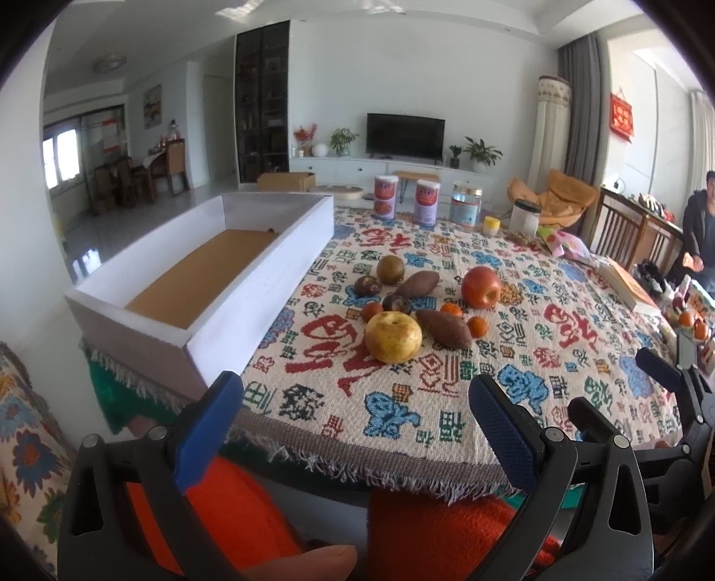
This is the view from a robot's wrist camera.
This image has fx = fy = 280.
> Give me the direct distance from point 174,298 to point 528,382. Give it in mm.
About 563 mm.
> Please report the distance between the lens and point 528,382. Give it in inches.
Estimated at 11.4 in.
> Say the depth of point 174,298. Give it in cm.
Depth: 41.1 cm.
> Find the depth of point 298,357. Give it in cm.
Maybe 32.9 cm.
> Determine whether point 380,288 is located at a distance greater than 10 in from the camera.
yes
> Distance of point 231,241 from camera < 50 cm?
no
